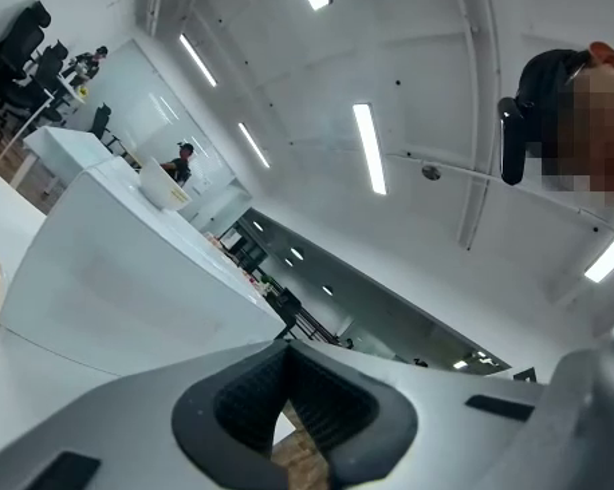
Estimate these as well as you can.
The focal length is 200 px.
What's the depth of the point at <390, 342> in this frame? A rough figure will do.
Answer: About 4.47 meters.
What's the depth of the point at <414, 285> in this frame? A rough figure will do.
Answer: About 3.05 meters.
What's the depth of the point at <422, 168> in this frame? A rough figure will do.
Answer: About 1.89 meters.
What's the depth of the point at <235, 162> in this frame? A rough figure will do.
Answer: About 5.12 meters.
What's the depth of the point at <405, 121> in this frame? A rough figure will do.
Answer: About 2.42 meters.
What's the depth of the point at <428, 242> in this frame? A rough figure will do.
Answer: About 3.22 meters.
